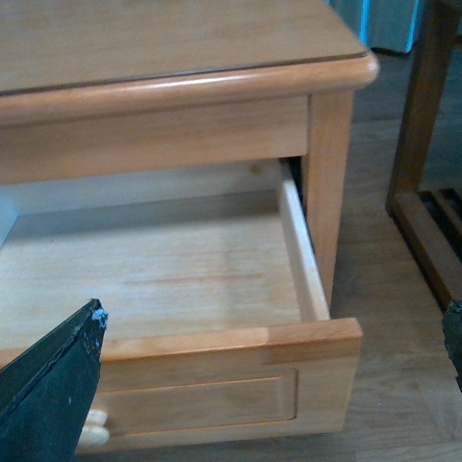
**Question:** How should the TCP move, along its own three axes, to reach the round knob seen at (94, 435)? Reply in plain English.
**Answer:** Move 10.2 centimetres left, 19.7 centimetres down and 9.0 centimetres forward.

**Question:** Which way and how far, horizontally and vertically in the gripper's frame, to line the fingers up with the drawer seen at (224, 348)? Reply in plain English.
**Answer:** The sideways and vertical offset from the gripper's axis to the drawer seen at (224, 348) is 1.3 centimetres left and 12.1 centimetres down.

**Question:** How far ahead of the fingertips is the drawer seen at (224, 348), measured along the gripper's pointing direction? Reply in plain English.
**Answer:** Estimated 9.9 centimetres.

